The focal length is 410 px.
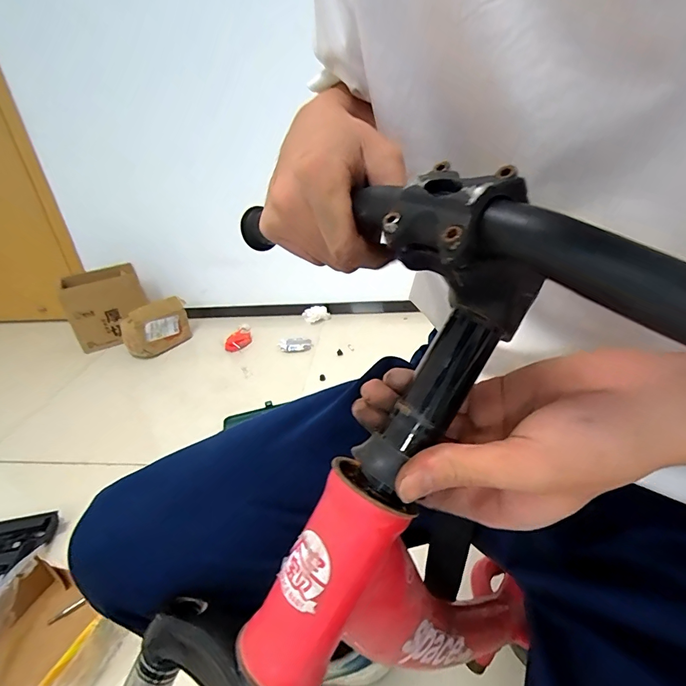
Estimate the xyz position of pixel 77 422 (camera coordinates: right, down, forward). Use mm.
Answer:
(-694, 209, 1067)

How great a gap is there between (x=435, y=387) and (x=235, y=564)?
177 mm

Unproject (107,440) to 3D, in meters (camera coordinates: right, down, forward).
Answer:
(-0.580, 0.239, 1.002)

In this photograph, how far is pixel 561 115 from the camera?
0.603 ft

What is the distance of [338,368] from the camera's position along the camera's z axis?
4.207ft

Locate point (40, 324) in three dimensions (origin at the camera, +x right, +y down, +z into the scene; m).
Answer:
(-1.262, -0.078, 1.703)

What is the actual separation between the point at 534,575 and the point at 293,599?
0.15 meters

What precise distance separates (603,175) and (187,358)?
140.1 cm

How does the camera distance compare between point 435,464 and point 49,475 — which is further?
point 49,475

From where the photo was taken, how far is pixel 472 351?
0.659 ft

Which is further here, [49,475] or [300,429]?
[49,475]

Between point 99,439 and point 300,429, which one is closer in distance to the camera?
point 300,429

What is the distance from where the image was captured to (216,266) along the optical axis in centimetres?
154.0

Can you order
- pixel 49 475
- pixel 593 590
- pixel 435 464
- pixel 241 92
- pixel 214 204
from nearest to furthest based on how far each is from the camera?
pixel 435 464 → pixel 593 590 → pixel 49 475 → pixel 241 92 → pixel 214 204

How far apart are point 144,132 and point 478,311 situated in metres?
1.23

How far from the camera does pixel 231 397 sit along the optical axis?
3.865ft

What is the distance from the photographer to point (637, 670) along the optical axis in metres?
0.20

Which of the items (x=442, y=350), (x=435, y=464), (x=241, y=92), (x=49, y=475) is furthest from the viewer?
(x=241, y=92)

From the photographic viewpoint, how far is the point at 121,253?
1.39 metres

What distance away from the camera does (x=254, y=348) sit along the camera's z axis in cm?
143.9

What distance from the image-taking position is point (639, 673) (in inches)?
8.05

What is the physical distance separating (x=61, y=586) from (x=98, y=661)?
0.695ft
